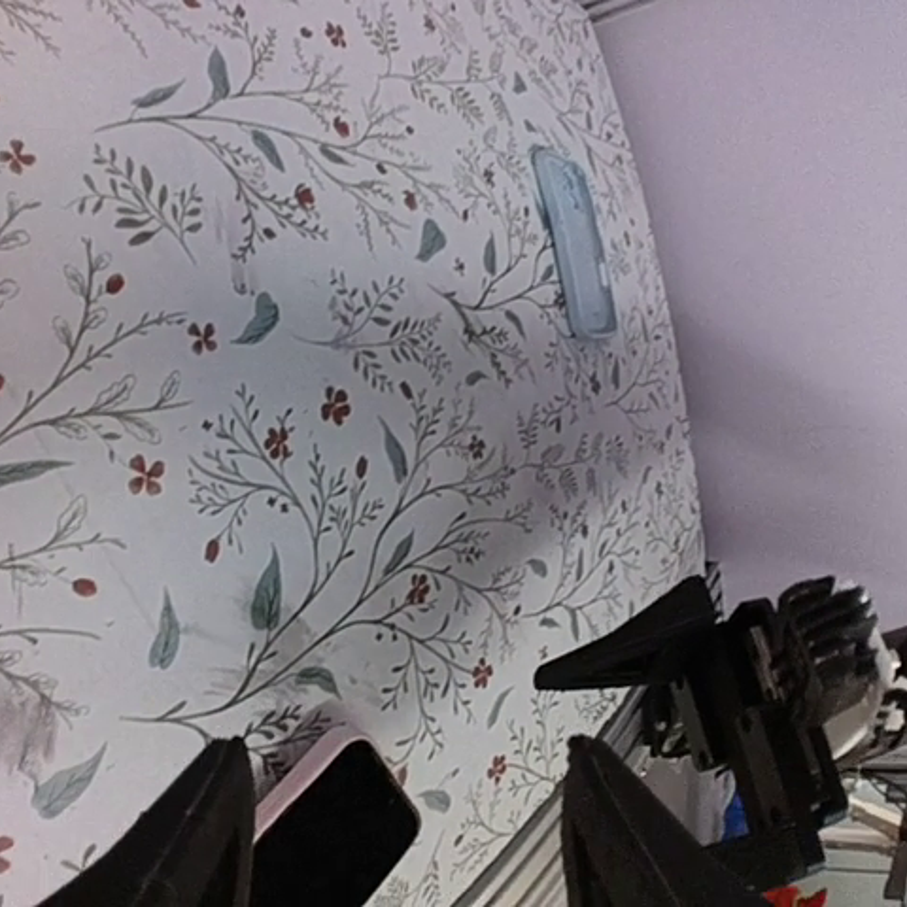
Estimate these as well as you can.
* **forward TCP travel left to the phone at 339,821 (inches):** 3
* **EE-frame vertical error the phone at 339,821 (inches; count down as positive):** 6
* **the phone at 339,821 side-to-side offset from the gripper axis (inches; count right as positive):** -1
